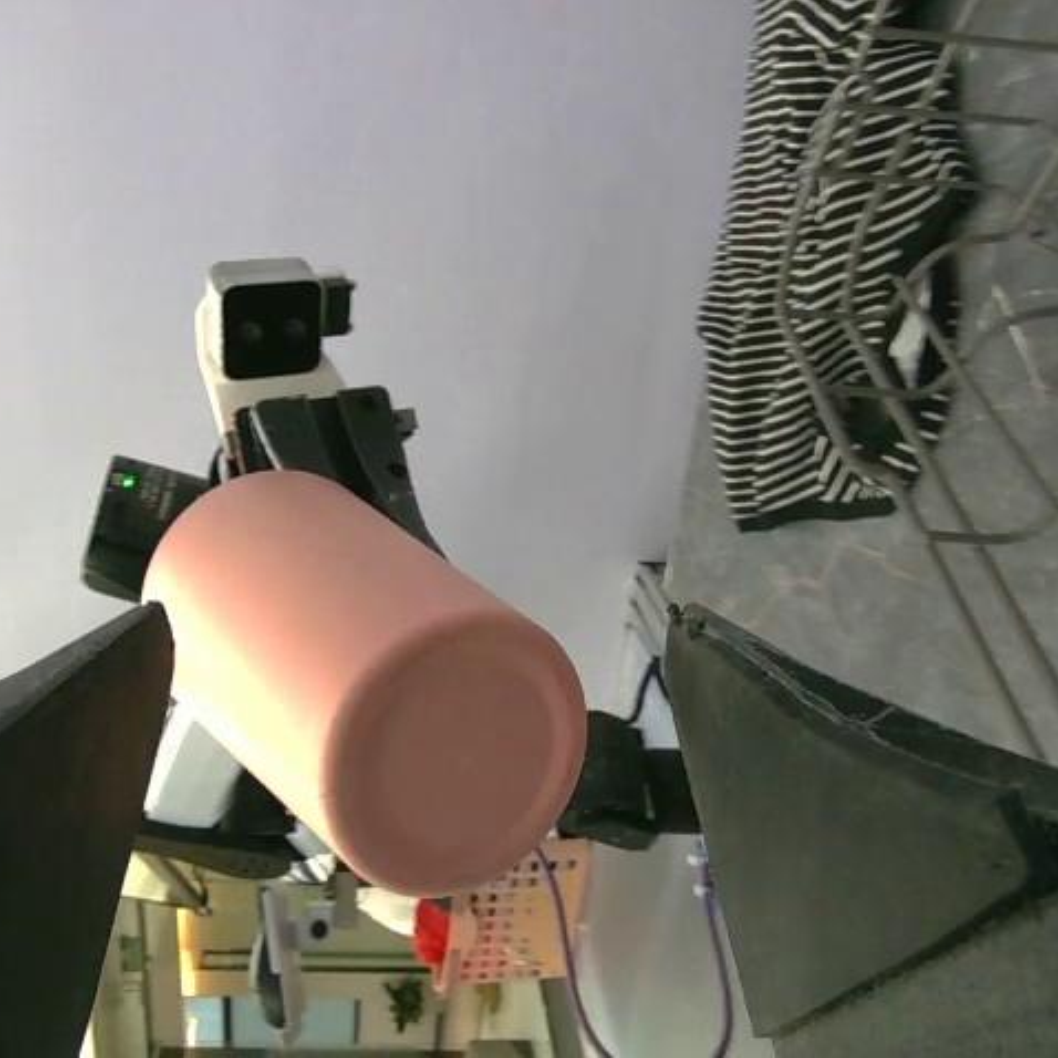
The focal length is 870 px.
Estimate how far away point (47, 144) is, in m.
0.733
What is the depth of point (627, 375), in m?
0.839
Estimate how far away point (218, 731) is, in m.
0.211
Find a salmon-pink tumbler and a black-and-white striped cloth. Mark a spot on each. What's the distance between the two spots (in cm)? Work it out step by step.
Salmon-pink tumbler: pixel (412, 716), depth ≈ 16.6 cm
Black-and-white striped cloth: pixel (782, 465), depth ≈ 55.7 cm
Gap in the image plane ≈ 24.6 cm
Depth gap = 55.7 − 16.6 = 39.1 cm
Total distance = √(gap in the image plane² + depth gap²) = √(24.6² + 39.1²) = 46.2 cm
